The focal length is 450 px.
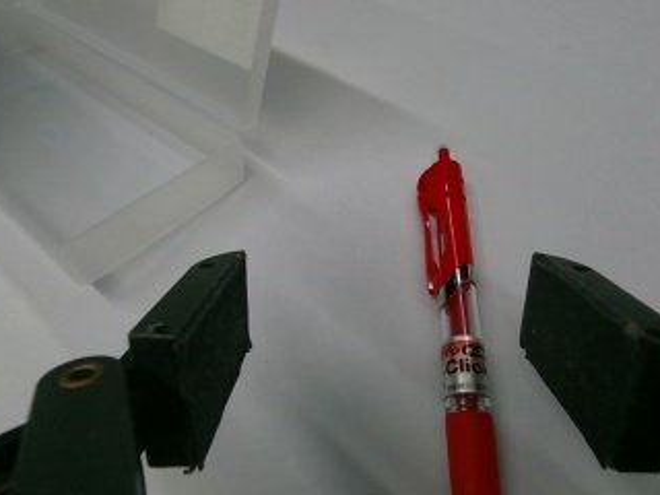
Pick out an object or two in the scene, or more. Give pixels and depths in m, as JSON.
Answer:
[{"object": "pen", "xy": [452, 269], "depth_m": 0.131}]

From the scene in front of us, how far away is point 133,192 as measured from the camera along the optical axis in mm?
174

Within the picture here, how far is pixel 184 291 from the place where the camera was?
78 millimetres

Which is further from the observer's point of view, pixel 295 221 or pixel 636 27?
pixel 636 27

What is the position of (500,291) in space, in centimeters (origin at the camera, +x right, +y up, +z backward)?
(5.2, -1.4, -13.5)

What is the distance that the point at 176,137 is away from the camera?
19.0cm

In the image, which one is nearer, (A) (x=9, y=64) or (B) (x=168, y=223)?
(B) (x=168, y=223)

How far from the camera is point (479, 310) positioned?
127 mm

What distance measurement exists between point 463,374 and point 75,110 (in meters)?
0.202

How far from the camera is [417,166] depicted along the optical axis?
0.549 ft

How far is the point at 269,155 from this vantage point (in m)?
0.178

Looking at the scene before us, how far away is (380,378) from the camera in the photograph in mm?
124

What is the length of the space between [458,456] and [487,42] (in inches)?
7.21

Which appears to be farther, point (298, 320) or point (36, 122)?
point (36, 122)

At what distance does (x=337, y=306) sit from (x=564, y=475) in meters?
0.073

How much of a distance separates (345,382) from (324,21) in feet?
0.613

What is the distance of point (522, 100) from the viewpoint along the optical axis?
0.183 meters

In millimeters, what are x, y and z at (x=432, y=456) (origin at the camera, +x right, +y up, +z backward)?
(26, -53, -112)
